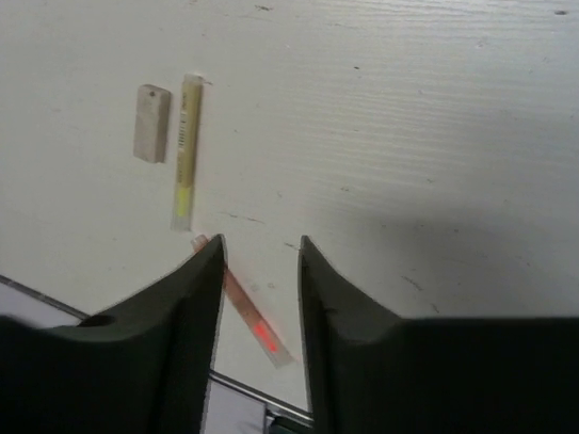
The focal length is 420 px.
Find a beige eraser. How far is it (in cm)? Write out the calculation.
Location: (153, 99)
Opposite edges: (148, 161), (154, 86)
Span in the image = sqrt((154 - 148)**2 + (161 - 86)**2) = 75 px
Actual span ~ 5.5 cm
Distance = focal length * actual span / span in the image = 420 * 5.5 / 75 = 30.8 cm
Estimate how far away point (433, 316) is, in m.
0.259
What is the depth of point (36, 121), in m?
0.371
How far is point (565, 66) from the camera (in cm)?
19.2
